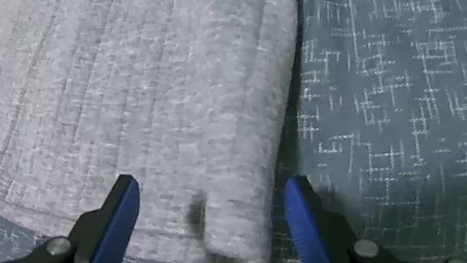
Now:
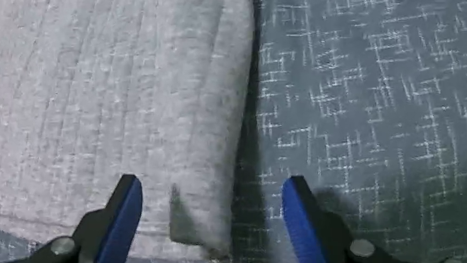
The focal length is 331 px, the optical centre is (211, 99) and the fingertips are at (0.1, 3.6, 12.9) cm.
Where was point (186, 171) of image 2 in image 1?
[230, 174]
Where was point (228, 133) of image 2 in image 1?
[273, 135]
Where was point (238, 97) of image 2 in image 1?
[283, 95]
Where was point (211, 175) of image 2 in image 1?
[256, 181]
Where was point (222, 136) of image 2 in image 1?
[268, 138]
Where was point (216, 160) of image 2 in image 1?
[262, 164]
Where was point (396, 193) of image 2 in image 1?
[436, 209]
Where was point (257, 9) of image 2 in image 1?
[300, 3]
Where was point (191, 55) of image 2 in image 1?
[236, 44]
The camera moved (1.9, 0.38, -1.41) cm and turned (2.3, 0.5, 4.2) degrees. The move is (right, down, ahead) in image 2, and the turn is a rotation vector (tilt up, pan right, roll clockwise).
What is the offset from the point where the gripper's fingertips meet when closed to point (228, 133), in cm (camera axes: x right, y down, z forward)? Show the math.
Match in image 1: (273, 135)
Lens distortion: small
Corrected for the turn = (273, 135) rotated by (-2.3, -0.5, -4.2) degrees = (273, 144)
Shift in x = 273 - 228 = 45 px
Pixels from centre = 273 - 211 = 62 px
Depth = (focal length * move right - pixels from centre * move ahead) / shift = (331 * 1.9 - 62 * (-1.41)) / 45 = (628.9 - (-87.42)) / 45 = 716.32 / 45 = 15.9 cm
Right of the camera = (x - centre x) * depth / focal length = (228 - 211) * 15.9 / 331 = 0.8 cm
Down from the camera = (y - centre y) * depth / focal length = (133 - 99) * 15.9 / 331 = 1.6 cm
From the fingertips = (right, down, depth) - fingertips = (0.8, 1.6, 15.9) - (0.1, 3.6, 12.9) = (0.7, -2.0, 3.0) cm
Is that point where the fingertips would close? no
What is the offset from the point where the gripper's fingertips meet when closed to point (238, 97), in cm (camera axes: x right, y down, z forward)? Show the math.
Match in image 1: (283, 95)
Lens distortion: small
Corrected for the turn = (283, 95) rotated by (-2.3, -0.5, -4.2) degrees = (280, 103)
Shift in x = 280 - 238 = 42 px
Pixels from centre = 280 - 211 = 69 px
Depth = (focal length * move right - pixels from centre * move ahead) / shift = (331 * 1.9 - 69 * (-1.41)) / 42 = (628.9 - (-97.29)) / 42 = 726.19 / 42 = 17.3 cm
Right of the camera = (x - centre x) * depth / focal length = (238 - 211) * 17.3 / 331 = 1.4 cm
Down from the camera = (y - centre y) * depth / focal length = (97 - 99) * 17.3 / 331 = -0.1 cm
From the fingertips = (right, down, depth) - fingertips = (1.4, -0.1, 17.3) - (0.1, 3.6, 12.9) = (1.3, -3.7, 4.4) cm
Is that point where the fingertips would close? no
